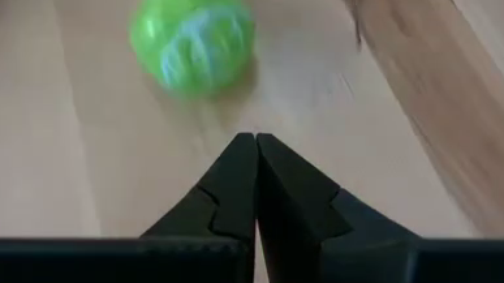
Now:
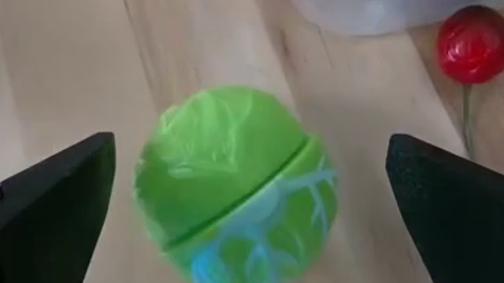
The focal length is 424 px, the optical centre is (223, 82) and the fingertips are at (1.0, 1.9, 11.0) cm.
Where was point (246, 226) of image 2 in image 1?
[191, 28]
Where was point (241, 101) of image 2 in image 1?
out of view
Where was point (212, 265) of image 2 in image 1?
[172, 54]
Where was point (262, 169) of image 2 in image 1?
[200, 1]
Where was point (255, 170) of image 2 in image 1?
[196, 1]
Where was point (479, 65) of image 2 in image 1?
out of view
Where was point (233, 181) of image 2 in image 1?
[185, 4]
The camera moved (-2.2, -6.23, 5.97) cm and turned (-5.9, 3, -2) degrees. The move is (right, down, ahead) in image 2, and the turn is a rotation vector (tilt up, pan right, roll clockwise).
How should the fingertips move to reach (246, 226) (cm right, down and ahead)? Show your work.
Match in image 1: (191, 28)
Lens distortion: small
Corrected for the turn = (191, 28) rotated by (5.9, -3, 2) degrees = (170, -19)
Shift in y = -19 - 226 = -245 px
Pixels from centre = -19 - 82 = -101 px
Depth = (focal length · move down - pixels from centre · move ahead) / shift = (424 · (-6.23) - (-101) · 5.97) / (-245) = (-2641.52 - (-602.97)) / (-245) = -2038.55 / (-245) = 8.3 cm
Right of the camera = (x - centre x) · depth / focal length = (246 - 223) · 8.3 / 424 = 0.5 cm
Down from the camera = (y - centre y) · depth / focal length = (226 - 82) · 8.3 / 424 = 2.8 cm
Offset = (right, down, depth) - fingertips = (0.5, 2.8, 8.3) - (1.0, 1.9, 11.0) = (-0.5, 0.9, -2.7) cm
Between the fingers? maybe
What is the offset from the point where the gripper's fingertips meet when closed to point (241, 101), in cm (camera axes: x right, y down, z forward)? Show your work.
Match in image 1: out of view, so can't triangulate
Depth by eye ≈ 10.3 cm
Right of the camera = (x - centre x) · depth / focal length = (241 - 223) · 10.3 / 424 = 0.4 cm
Down from the camera = (y - centre y) · depth / focal length = (101 - 82) · 10.3 / 424 = 0.5 cm
Offset = (right, down, depth) - fingertips = (0.4, 0.5, 10.3) - (1.0, 1.9, 11.0) = (-0.6, -1.4, -0.7) cm
Between the fingers? maybe
